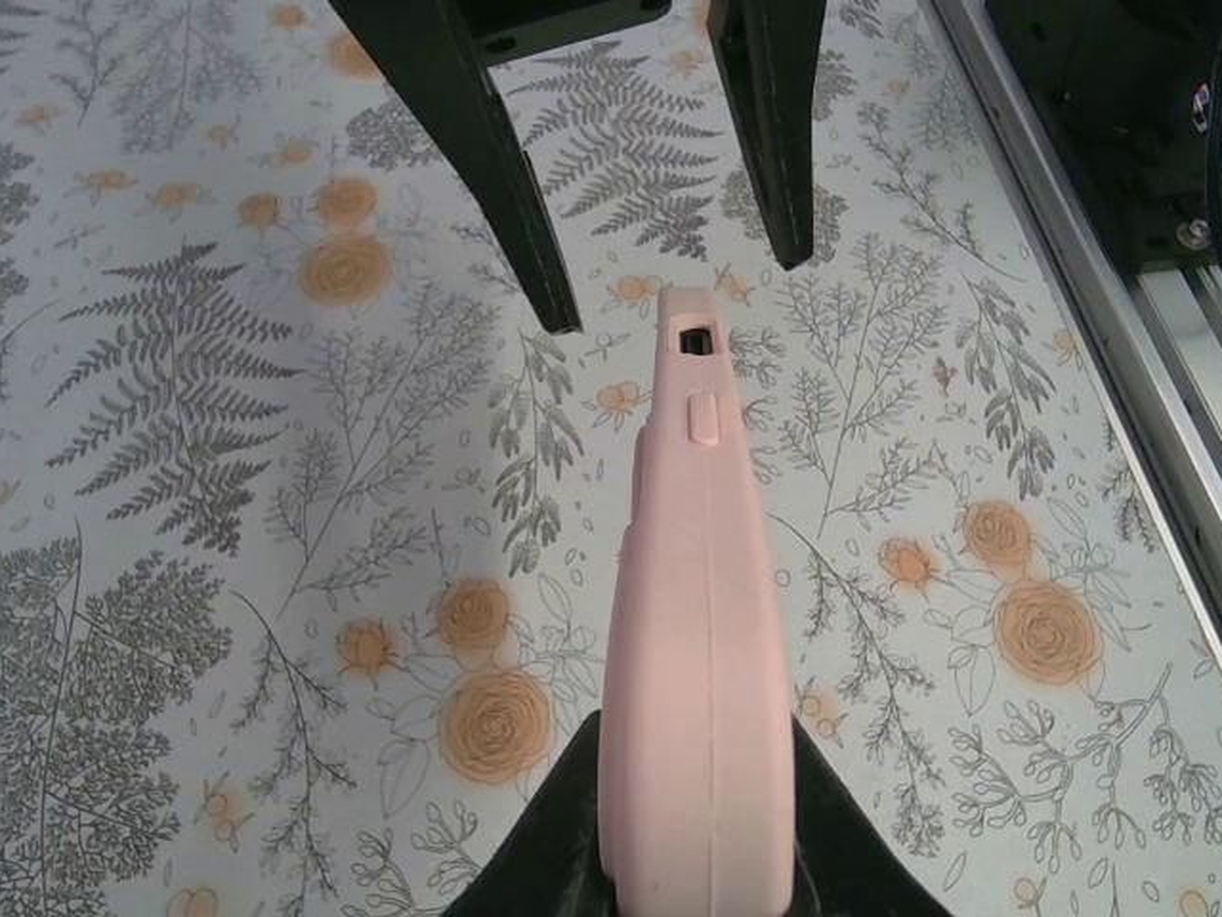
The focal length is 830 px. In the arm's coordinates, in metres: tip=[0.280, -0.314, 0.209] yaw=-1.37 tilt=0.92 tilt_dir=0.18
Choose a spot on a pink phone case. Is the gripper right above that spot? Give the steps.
Pink phone case: at (695, 612)
Where the gripper would land: (689, 755)
Offset right in the picture ≈ -0.001 m
Offset up in the picture ≈ 0.007 m
Picture right, in the arm's axes = (cos(yaw), sin(yaw)) = (cos(-1.37), sin(-1.37)) = (0.199, -0.980)
Picture up, in the arm's axes = (-sin(yaw), cos(yaw)) = (0.980, 0.199)
Move = offset right × picture right + offset up × picture up = -0.001 × (0.199, -0.980) + 0.007 × (0.980, 0.199) = (0.007, 0.002) m
Target = tip + move = (0.280, -0.314) + (0.007, 0.002) = (0.287, -0.312) m
Length of the move = √(0.007² + 0.002²) = 0.007 m
Lined up (within 0.02 m)? 0.007 < 0.02, so yes
